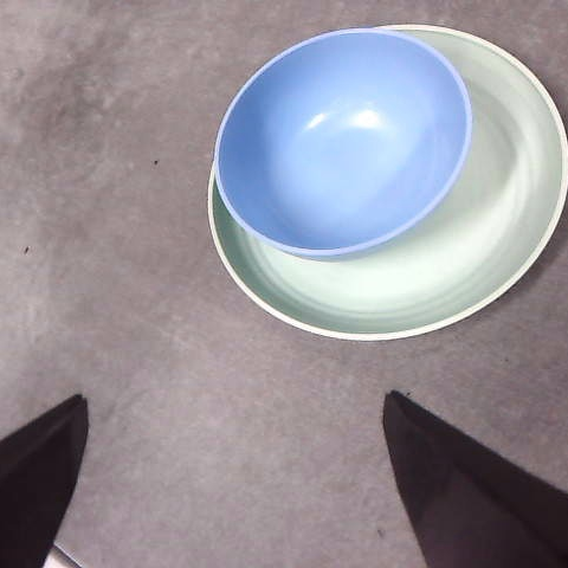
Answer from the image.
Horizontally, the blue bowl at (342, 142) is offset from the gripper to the right.
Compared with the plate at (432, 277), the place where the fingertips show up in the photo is lower.
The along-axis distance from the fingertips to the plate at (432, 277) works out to 17.8 centimetres.
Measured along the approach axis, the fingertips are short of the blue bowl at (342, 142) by 25.7 centimetres.
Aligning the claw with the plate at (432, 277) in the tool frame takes 11.0 centimetres to the right and 3.4 centimetres down.
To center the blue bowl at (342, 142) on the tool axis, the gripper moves 7.0 centimetres to the right and 3.1 centimetres up.
